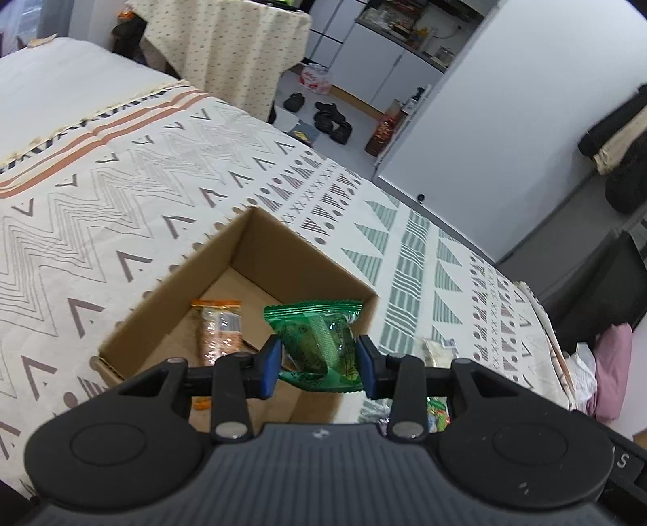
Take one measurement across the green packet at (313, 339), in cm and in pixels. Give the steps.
Physical size ≈ 4.4 cm
Edge pixels: (313, 301), (313, 391)
Size in the image = 391 - 301 = 90 px
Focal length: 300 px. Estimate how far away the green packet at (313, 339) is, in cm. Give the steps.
Depth = focal length × physical size / size in the image = 300 × 4.4 / 90 = 14.7 cm
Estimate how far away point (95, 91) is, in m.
0.43
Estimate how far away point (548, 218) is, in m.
1.30
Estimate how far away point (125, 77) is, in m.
0.50
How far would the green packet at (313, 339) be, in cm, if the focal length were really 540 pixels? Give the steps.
Depth = focal length × physical size / size in the image = 540 × 4.4 / 90 = 26.4 cm
